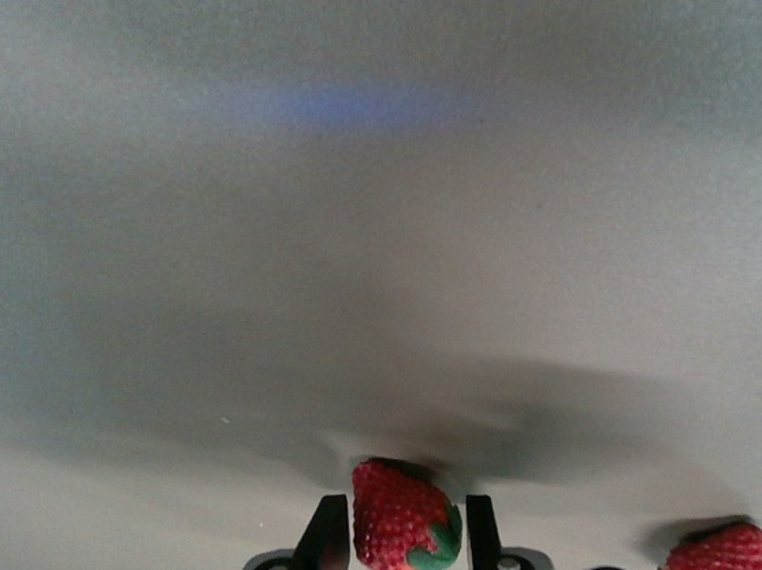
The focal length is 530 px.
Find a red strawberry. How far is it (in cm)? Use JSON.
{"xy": [405, 520], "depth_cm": 14.9}
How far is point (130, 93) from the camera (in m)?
0.105
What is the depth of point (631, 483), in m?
0.155
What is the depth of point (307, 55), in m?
0.096
